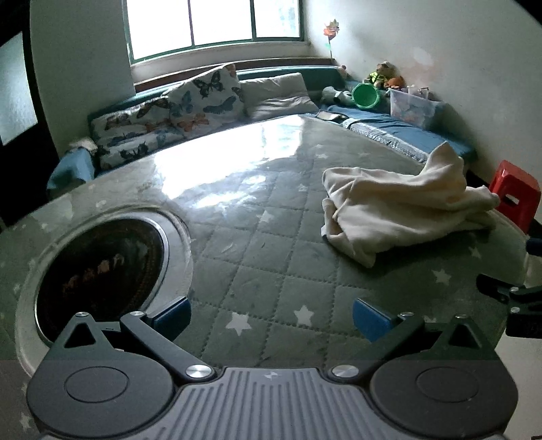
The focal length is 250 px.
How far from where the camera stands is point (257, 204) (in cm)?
35.5

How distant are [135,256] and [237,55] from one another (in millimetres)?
2726

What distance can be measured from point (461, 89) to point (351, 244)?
2.016 metres

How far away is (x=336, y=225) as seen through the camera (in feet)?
0.957

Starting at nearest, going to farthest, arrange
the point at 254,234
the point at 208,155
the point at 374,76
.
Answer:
the point at 254,234, the point at 208,155, the point at 374,76

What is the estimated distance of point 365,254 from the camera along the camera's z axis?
243mm

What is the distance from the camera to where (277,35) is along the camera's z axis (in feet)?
7.494

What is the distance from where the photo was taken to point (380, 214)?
27.6cm

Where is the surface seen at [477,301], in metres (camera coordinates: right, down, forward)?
(0.227, 0.070, 0.208)

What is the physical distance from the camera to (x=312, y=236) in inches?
11.88

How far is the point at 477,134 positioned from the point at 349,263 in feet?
6.414

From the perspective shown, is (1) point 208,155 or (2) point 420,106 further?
(2) point 420,106

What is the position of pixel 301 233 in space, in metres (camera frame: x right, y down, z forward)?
(0.034, -0.006, 0.305)

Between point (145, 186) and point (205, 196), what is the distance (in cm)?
14.5

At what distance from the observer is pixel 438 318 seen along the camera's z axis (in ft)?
0.667

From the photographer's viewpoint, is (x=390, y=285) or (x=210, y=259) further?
(x=210, y=259)

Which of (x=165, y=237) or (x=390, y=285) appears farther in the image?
(x=165, y=237)

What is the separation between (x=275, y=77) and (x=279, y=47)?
986mm

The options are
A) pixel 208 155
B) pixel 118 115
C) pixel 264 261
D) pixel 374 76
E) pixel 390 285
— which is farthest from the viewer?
pixel 374 76

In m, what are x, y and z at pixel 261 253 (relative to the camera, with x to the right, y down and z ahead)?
(-0.014, 0.016, 0.285)

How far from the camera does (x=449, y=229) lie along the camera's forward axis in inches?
10.35

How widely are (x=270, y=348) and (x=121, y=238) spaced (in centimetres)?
26.9

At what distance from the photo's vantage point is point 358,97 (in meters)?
1.859
